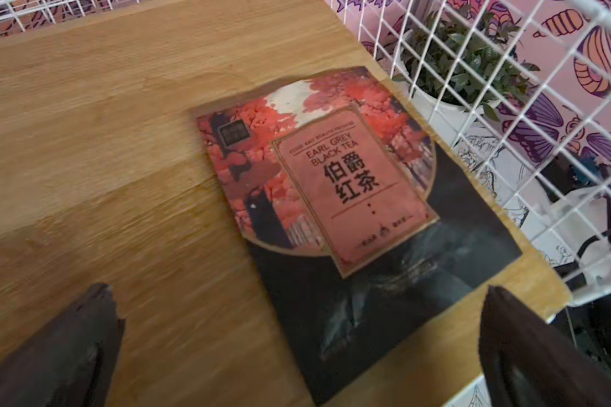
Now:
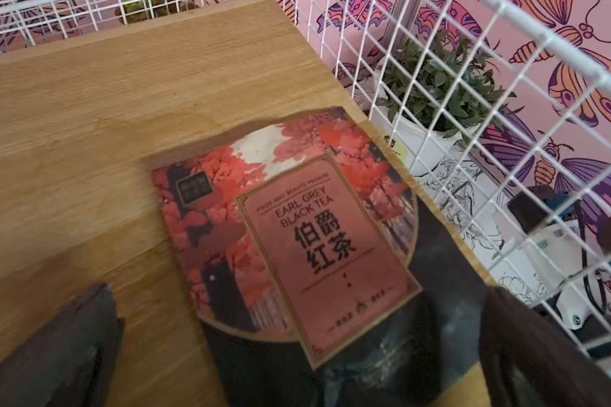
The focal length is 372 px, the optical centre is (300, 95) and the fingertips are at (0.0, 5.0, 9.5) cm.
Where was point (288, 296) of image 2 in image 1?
[319, 220]
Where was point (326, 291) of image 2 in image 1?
[353, 217]
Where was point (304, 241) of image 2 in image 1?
[333, 177]
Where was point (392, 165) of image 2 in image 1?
[412, 116]
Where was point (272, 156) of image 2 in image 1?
[302, 107]
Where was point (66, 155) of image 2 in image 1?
[120, 108]
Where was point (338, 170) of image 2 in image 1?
[362, 119]
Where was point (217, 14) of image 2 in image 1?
out of view
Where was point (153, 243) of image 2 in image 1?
[200, 180]
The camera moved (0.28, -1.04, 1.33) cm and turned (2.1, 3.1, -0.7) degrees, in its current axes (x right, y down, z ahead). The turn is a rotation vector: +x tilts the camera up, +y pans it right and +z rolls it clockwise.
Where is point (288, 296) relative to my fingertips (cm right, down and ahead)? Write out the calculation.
Match in image 1: (319, 220)
Lens distortion: small
Corrected for the turn = (319, 220) rotated by (-2.1, -3.1, 0.7) degrees = (297, 235)
Disparity in y = 235 − 296 = -61 px
Pixels from centre = 235 − 95 = 140 px
Depth = (focal length × move down − pixels from centre × move ahead) ÷ disparity = (372 × (-1.04) − 140 × 1.33) ÷ (-61) = (-386.88 − 186.2) ÷ (-61) = -573.08 ÷ (-61) = 9.4 cm
Right of the camera ≈ -0.3 cm
Down from the camera ≈ 4.8 cm
Offset = (right, down, depth) − fingertips = (-0.3, 4.8, 9.4) − (0.0, 5.0, 9.5) = (-0.3, -0.2, -0.1) cm
Would the fingertips close on that exact spot? yes
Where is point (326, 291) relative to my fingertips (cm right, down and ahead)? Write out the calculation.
Match in image 1: (353, 217)
Lens distortion: small
Corrected for the turn = (353, 217) rotated by (-2.1, -3.1, 0.7) degrees = (332, 232)
Disparity in y = 232 − 291 = -59 px
Pixels from centre = 232 − 95 = 137 px
Depth = (focal length × move down − pixels from centre × move ahead) ÷ disparity = (372 × (-1.04) − 137 × 1.33) ÷ (-59) = (-386.88 − 182.21) ÷ (-59) = -569.09 ÷ (-59) = 9.6 cm
Right of the camera ≈ 0.7 cm
Down from the camera ≈ 4.8 cm
Offset = (right, down, depth) − fingertips = (0.7, 4.8, 9.6) − (0.0, 5.0, 9.5) = (0.7, -0.2, 0.1) cm
Would the fingertips close on that exact spot? yes
